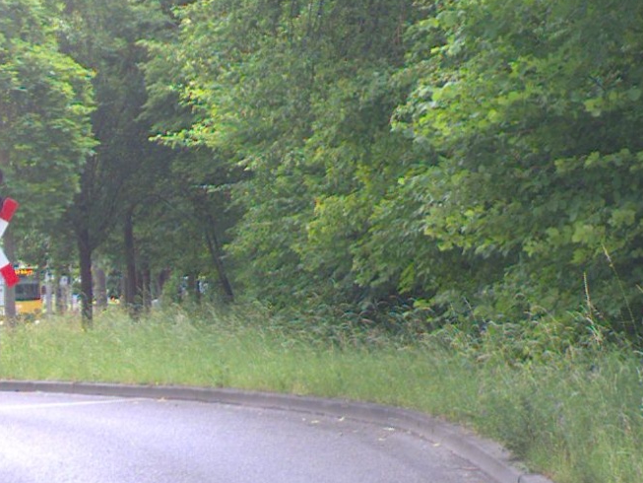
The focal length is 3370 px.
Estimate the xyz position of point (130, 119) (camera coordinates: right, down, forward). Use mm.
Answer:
(-3579, -2275, 63432)

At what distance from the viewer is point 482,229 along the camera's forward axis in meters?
26.6

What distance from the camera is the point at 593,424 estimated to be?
18.4 m

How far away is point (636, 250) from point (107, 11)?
39.1 metres

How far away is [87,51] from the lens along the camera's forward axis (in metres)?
54.8

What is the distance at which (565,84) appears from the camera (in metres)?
24.9

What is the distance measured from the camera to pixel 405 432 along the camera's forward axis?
26722 millimetres

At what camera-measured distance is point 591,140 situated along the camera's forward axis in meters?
25.5

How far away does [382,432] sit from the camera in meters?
26.9

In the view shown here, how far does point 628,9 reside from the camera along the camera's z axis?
25108mm

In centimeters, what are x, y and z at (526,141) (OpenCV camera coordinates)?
(161, -78, 2653)

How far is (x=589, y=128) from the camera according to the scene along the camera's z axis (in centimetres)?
2522

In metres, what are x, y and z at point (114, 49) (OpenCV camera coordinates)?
(-3.88, -3.57, 63.37)
